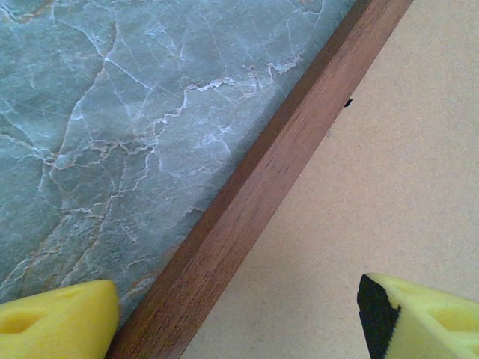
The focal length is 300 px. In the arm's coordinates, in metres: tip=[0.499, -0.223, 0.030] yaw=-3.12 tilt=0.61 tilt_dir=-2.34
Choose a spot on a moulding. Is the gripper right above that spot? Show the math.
Moulding: pixel (254, 202)
Spot straight below the gripper: (225, 277)
Offset right in the picture ≈ 0.006 m
Offset up in the picture ≈ 0.028 m
Picture right, in the arm's axes = (cos(yaw), sin(yaw)) = (cos(-3.12), sin(-3.12)) = (-1.000, -0.022)
Picture up, in the arm's axes = (-sin(yaw), cos(yaw)) = (0.022, -1.000)
Move = offset right * picture right + offset up * picture up = 0.006 * (-1.000, -0.022) + 0.028 * (0.022, -1.000) = (-0.005, -0.028) m
Target = tip + move = (0.499, -0.223) + (-0.005, -0.028) = (0.494, -0.251) m
Length of the move = sqrt((-0.005)^2 + (-0.028)^2) = 0.028 m
Lined up (within 0.02 m)? 0.028 >= 0.02, so no
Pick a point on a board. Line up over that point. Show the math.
Board: pixel (389, 171)
Spot straight below the gripper: (225, 277)
Offset right in the picture ≈ 0.085 m
Offset up in the picture ≈ 0.036 m
Picture right, in the arm's axes = (cos(yaw), sin(yaw)) = (cos(-3.12), sin(-3.12)) = (-1.000, -0.022)
Picture up, in the arm's axes = (-sin(yaw), cos(yaw)) = (0.022, -1.000)
Move = offset right * picture right + offset up * picture up = 0.085 * (-1.000, -0.022) + 0.036 * (0.022, -1.000) = (-0.084, -0.038) m
Target = tip + move = (0.499, -0.223) + (-0.084, -0.038) = (0.415, -0.261) m
Length of the move = sqrt((-0.084)^2 + (-0.038)^2) = 0.092 m
Lined up before the move (within 0.02 m)? 0.092 >= 0.02, so no
